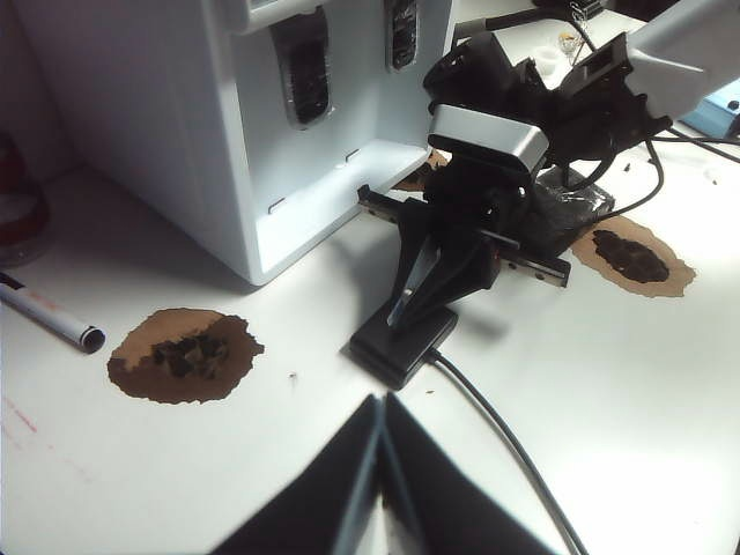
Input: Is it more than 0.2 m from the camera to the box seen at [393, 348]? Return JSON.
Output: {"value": true}
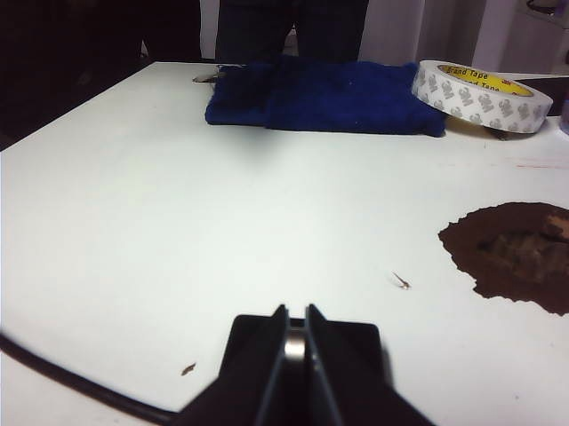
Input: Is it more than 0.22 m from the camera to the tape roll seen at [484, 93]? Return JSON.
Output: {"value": true}
